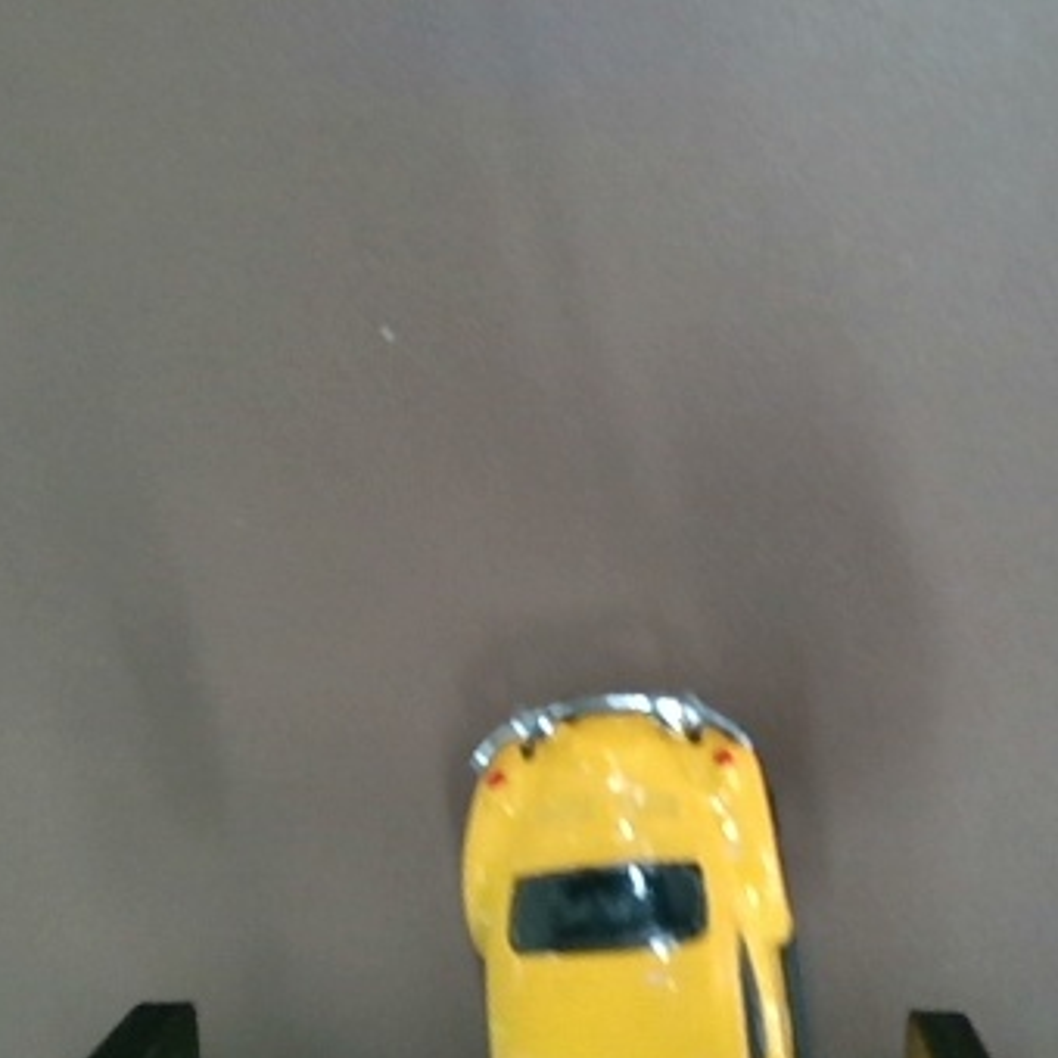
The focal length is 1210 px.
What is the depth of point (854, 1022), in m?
0.19
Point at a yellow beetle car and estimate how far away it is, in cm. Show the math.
Pixel: (623, 891)
Opposite edges: (493, 1047), (789, 1007)
Size in pixels = √((789 − 493)² + (1047 − 1007)²) = 299 px
Actual size ≈ 4.1 cm
Depth = focal length × actual size / size in pixels = 1210 × 4.1 / 299 = 16.6 cm
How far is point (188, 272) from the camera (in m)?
0.18
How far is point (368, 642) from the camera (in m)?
0.19
